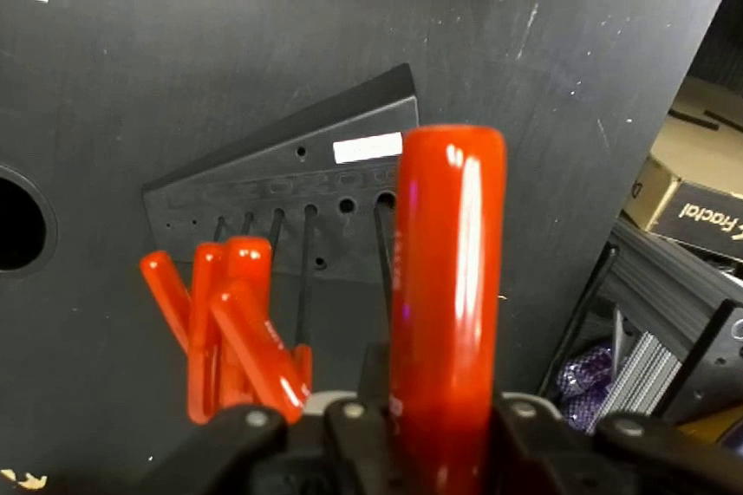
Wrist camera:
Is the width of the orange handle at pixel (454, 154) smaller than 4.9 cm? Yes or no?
Yes
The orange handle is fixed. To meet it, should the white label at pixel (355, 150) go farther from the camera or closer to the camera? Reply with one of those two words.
Closer
